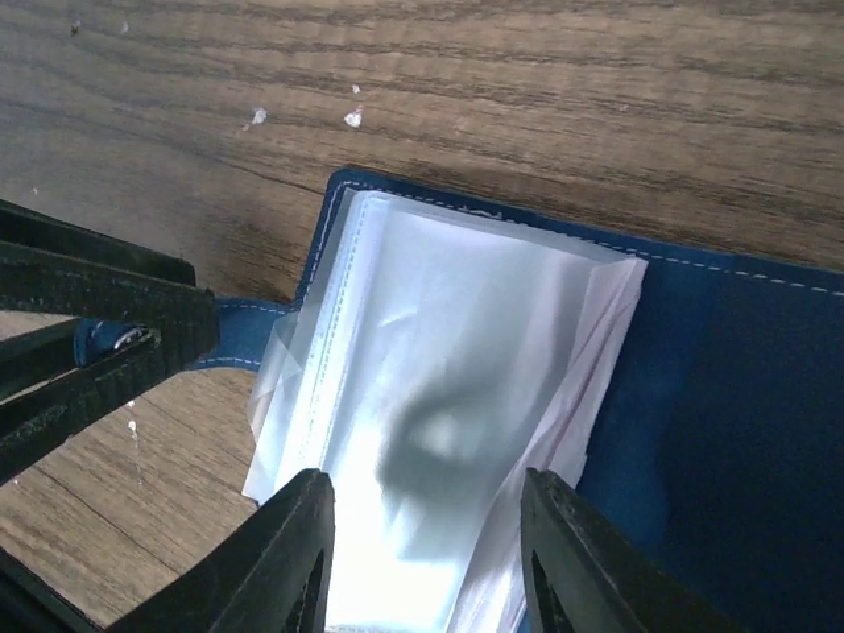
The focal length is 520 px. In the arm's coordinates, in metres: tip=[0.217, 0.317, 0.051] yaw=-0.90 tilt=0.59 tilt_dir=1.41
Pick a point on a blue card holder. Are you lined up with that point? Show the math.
Blue card holder: pixel (716, 462)
Where the gripper would land: (460, 475)
Gap right in the picture: about 0.050 m
Gap up in the picture: about 0.005 m
Picture right, in the arm's axes = (cos(yaw), sin(yaw)) = (cos(-0.90), sin(-0.90)) = (0.622, -0.783)
Picture up, in the arm's axes = (-sin(yaw), cos(yaw)) = (0.783, 0.622)
Move = gap right * picture right + gap up * picture up = 0.050 * (0.622, -0.783) + 0.005 * (0.783, 0.622) = (0.035, -0.036) m
Target = tip + move = (0.217, 0.317) + (0.035, -0.036) = (0.252, 0.281) m
Distance to move = sqrt(0.035^2 + (-0.036)^2) = 0.050 m
Lined up (within 0.02 m)? 0.050 >= 0.02, so no
